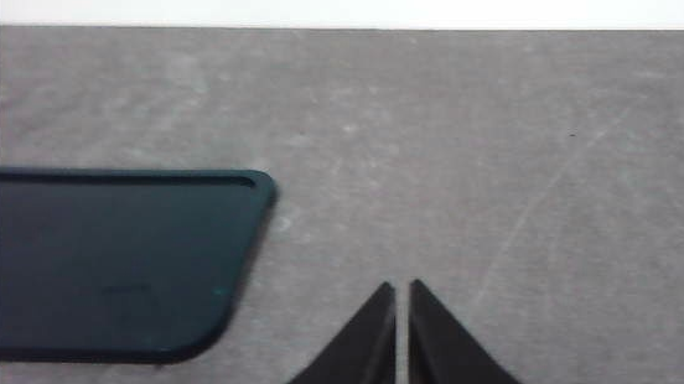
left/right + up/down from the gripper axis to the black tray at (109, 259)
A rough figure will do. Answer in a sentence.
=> It's 17 centimetres left and 9 centimetres down in the gripper's frame.
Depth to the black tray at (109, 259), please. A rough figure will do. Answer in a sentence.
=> Its depth is about 32 centimetres.
